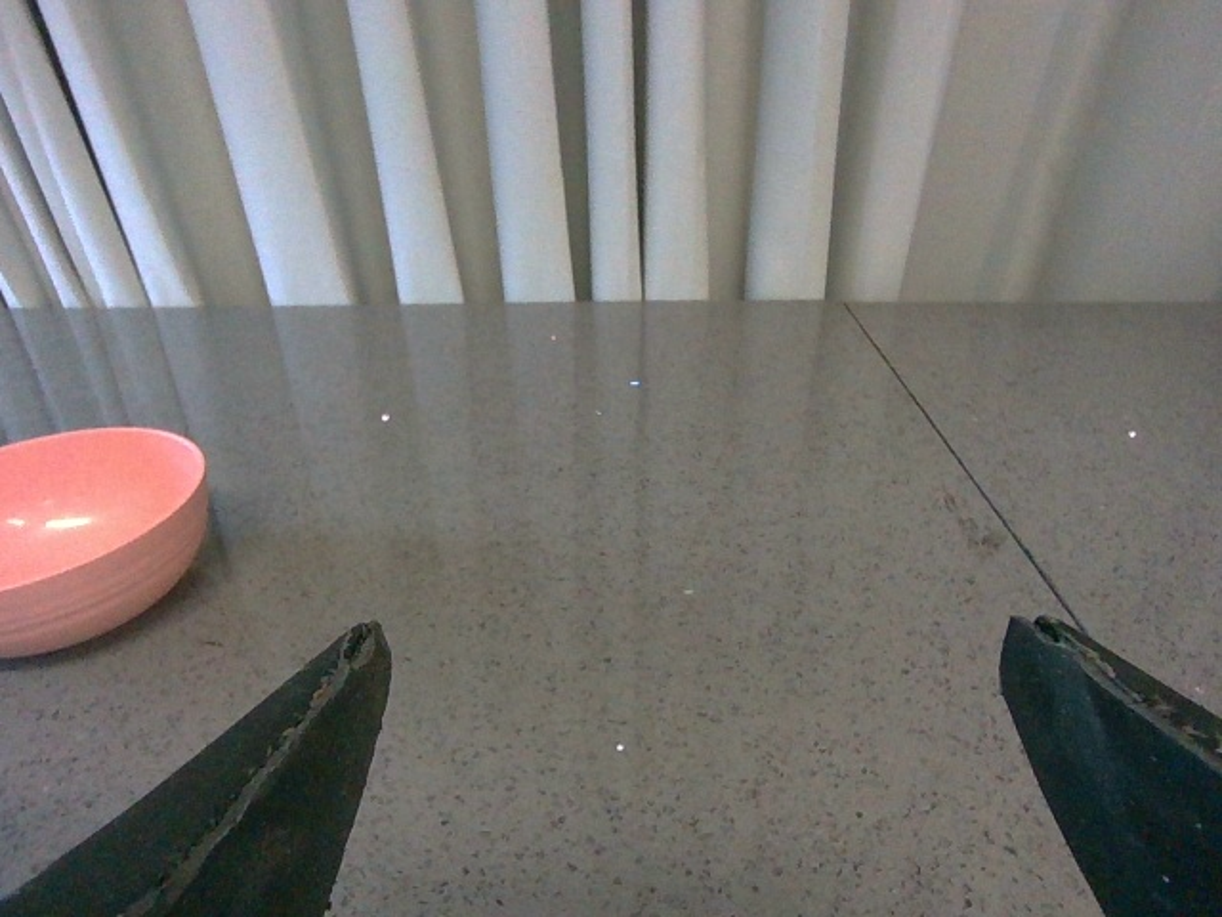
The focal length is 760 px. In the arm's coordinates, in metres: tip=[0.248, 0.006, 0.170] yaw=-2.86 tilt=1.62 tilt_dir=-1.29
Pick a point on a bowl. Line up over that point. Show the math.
Bowl: at (84, 528)
Going straight down, the gripper lands: below the picture
Gap right in the picture ~ -0.278 m
Gap up in the picture ~ 0.240 m
Picture right, in the arm's axes = (cos(yaw), sin(yaw)) = (cos(-2.86), sin(-2.86)) = (-0.961, -0.278)
Picture up, in the arm's axes = (-sin(yaw), cos(yaw)) = (0.278, -0.961)
Move = gap right * picture right + gap up * picture up = -0.278 * (-0.961, -0.278) + 0.240 * (0.278, -0.961) = (0.334, -0.153) m
New position = tip + move = (0.248, 0.006) + (0.334, -0.153) = (0.582, -0.147) m
Distance to move = sqrt(0.334**2 + (-0.153)**2) = 0.367 m
Lined up before the move (within 0.02 m)? 0.367 >= 0.02, so no
